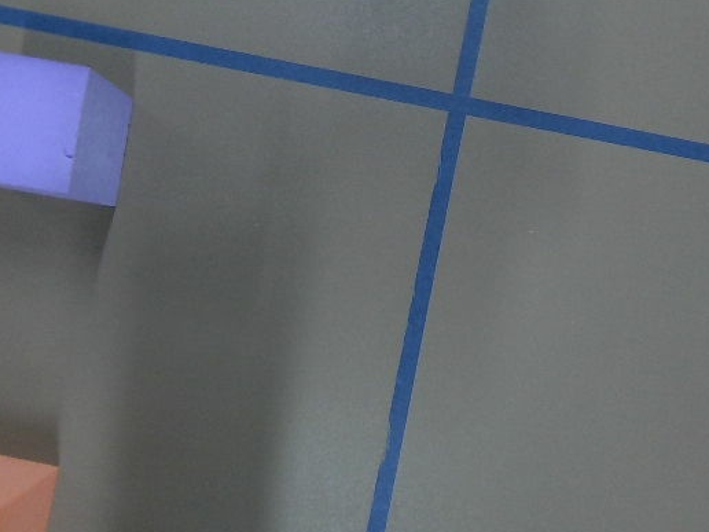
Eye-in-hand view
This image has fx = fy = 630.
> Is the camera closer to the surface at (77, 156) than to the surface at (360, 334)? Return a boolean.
True
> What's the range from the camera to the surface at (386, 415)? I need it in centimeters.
35.9
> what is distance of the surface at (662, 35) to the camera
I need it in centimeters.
35.9
